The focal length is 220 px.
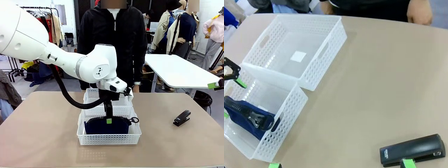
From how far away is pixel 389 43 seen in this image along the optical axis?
0.547m

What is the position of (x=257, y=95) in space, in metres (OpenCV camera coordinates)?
(-0.249, 0.034, 0.659)

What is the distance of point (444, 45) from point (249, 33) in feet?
2.638

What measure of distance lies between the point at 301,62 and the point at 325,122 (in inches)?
9.13

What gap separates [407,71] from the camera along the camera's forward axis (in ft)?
1.574

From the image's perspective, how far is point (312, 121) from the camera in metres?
0.517

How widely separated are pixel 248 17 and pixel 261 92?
1.873ft

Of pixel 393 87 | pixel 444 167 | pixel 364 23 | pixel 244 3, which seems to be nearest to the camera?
pixel 444 167

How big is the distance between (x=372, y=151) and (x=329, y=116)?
140mm

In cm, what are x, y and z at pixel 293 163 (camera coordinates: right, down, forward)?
(-9.8, 18.3, 47.5)

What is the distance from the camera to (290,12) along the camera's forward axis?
2118 mm

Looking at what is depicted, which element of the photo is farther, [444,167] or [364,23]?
[364,23]

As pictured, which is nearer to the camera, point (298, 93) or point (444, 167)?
point (444, 167)

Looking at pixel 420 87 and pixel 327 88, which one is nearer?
pixel 420 87

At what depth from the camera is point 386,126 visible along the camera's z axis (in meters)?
0.430

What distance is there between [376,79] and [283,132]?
0.845 feet

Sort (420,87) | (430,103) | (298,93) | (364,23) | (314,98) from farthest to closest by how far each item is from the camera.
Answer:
(364,23)
(314,98)
(298,93)
(420,87)
(430,103)

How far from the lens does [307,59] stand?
64.2 cm

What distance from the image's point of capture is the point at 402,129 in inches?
16.25

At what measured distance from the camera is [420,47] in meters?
0.500

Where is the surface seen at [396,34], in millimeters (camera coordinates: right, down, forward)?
(159, -131, 552)

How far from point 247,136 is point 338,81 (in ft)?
1.022

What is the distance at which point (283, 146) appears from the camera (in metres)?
0.513
